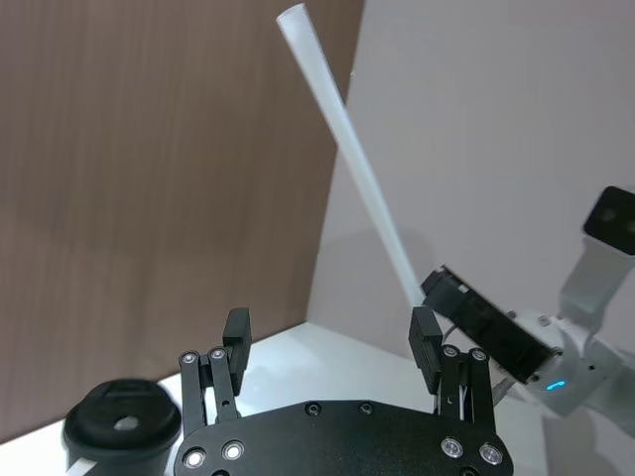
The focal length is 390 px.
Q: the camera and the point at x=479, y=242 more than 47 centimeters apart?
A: Yes.
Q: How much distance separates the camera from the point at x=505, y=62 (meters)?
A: 0.723 meters.
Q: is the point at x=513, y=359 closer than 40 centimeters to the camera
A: Yes.
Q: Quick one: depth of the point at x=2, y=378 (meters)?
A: 0.372 meters.
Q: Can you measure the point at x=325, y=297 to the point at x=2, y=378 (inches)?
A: 25.0 inches.
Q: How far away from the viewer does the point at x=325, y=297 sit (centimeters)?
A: 91.8 centimeters.
